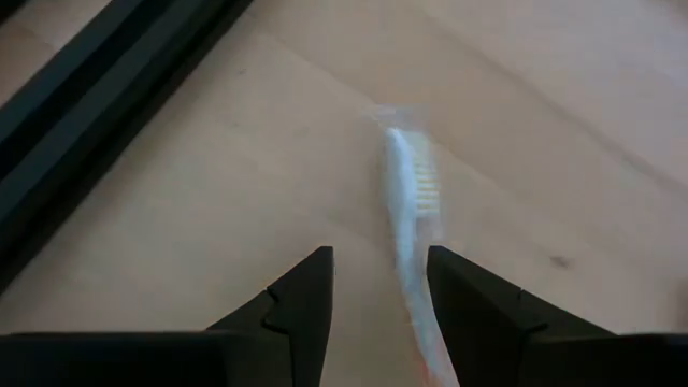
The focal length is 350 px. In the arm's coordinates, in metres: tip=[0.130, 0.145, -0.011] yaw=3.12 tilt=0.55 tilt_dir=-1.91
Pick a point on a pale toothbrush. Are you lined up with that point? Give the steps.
Pale toothbrush: pixel (409, 204)
Going straight down, the gripper lands at: (374, 257)
Gap right in the picture ≈ 0.012 m
Gap up in the picture ≈ 0.017 m
Picture right, in the arm's axes = (cos(yaw), sin(yaw)) = (cos(3.12), sin(3.12)) = (-1.000, 0.022)
Picture up, in the arm's axes = (-sin(yaw), cos(yaw)) = (-0.022, -1.000)
Move = gap right × picture right + gap up × picture up = 0.012 × (-1.000, 0.022) + 0.017 × (-0.022, -1.000) = (-0.012, -0.017) m
Target = tip + move = (0.130, 0.145) + (-0.012, -0.017) = (0.118, 0.128) m
Distance to move = √((-0.012)² + (-0.017)²) = 0.021 m
Lined up (within 0.02 m)? 0.021 ≥ 0.02, so no
